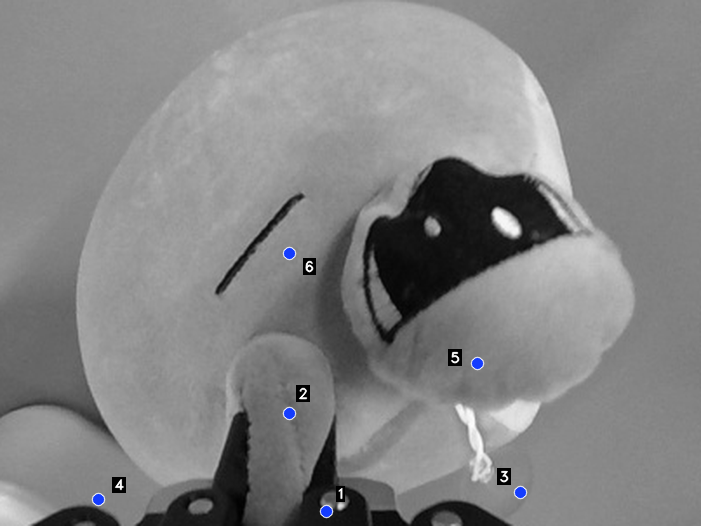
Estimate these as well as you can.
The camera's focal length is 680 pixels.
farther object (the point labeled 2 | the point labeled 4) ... The point labeled 4.
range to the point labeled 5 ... 5.4 inches.
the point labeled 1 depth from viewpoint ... 4.7 inches.
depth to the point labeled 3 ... 22.1 inches.
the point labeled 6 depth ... 6.8 inches.
